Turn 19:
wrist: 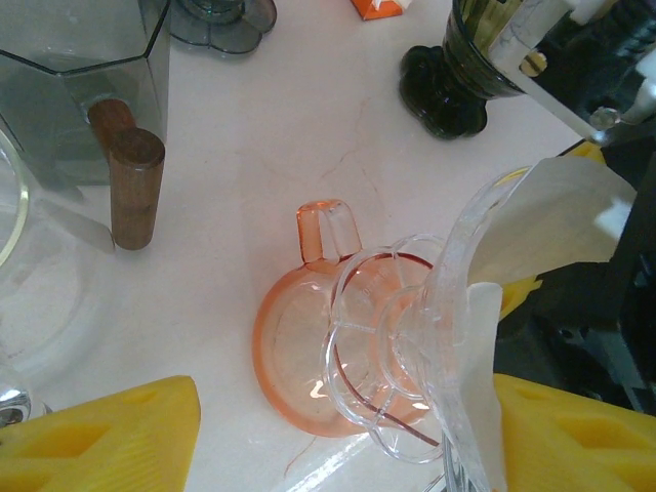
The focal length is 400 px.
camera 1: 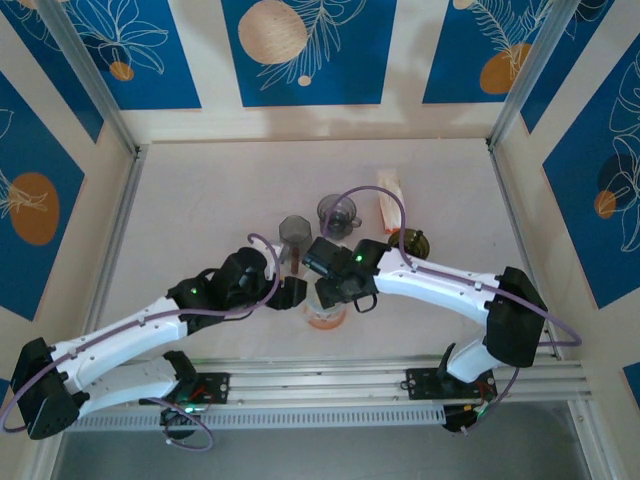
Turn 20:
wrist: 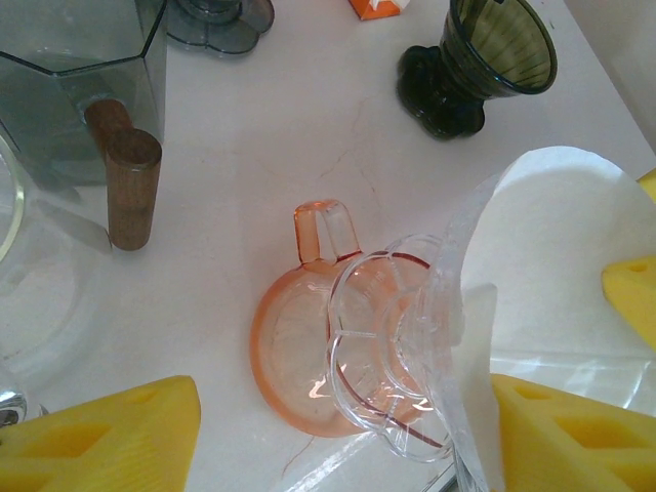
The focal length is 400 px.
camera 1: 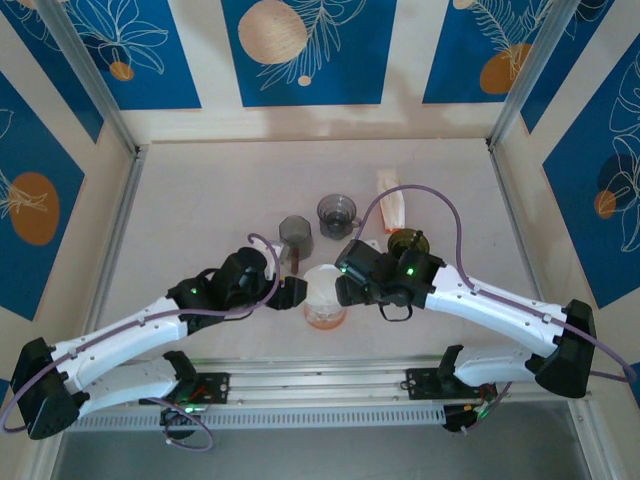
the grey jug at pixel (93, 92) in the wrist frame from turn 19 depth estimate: 155 mm
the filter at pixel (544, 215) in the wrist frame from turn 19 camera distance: 115 mm
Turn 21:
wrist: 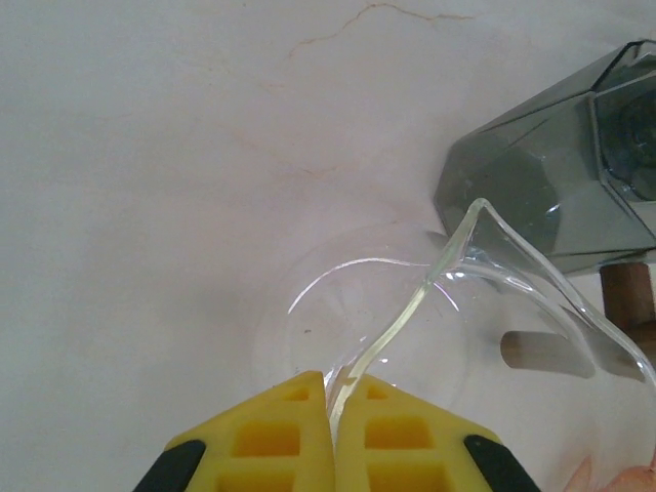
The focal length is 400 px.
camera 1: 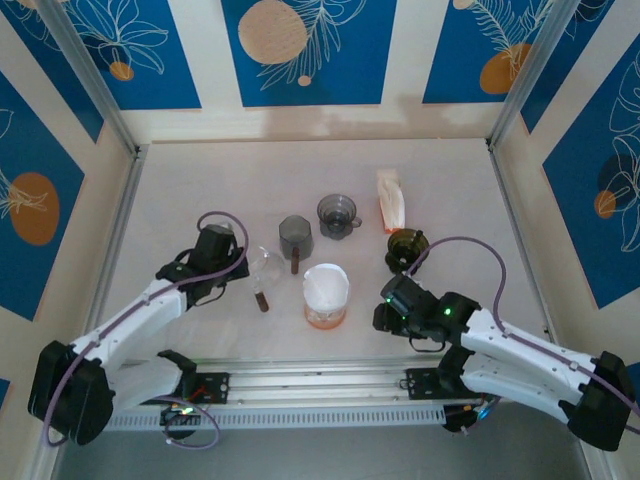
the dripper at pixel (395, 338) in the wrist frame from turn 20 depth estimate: 163 mm
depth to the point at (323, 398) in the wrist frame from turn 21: 78 mm
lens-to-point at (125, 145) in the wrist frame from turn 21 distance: 181 mm
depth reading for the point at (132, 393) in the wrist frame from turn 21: 167 mm
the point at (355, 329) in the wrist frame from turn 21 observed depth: 199 mm
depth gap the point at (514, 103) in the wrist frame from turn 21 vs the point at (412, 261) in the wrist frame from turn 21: 42 mm
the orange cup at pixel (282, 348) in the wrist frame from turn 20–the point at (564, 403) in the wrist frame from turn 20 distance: 188 mm
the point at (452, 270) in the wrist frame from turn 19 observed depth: 90 mm
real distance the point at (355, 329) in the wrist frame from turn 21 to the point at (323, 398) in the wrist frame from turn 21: 122 mm
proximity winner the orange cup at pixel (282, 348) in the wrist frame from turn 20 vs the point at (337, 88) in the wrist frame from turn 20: the orange cup at pixel (282, 348) in the wrist frame from turn 20
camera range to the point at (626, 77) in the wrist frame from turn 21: 152 mm
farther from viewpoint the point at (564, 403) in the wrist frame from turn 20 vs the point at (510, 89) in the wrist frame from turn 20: the point at (510, 89) in the wrist frame from turn 20
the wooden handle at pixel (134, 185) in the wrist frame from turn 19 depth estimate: 157 mm
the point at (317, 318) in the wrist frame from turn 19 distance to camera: 251 mm
